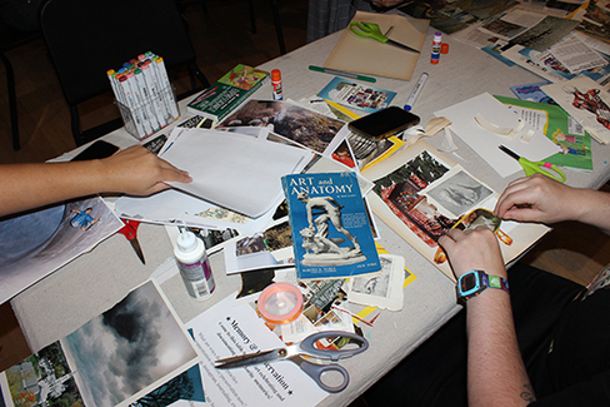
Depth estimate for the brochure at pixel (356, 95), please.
That's 934 mm.
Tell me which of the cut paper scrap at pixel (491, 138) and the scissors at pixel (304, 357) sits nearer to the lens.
The scissors is in front.
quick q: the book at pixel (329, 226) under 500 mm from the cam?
No
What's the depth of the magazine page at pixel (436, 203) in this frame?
Its depth is about 750 mm.
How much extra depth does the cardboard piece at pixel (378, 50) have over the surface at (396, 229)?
Just about 315 mm.
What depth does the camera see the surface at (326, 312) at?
638 mm.
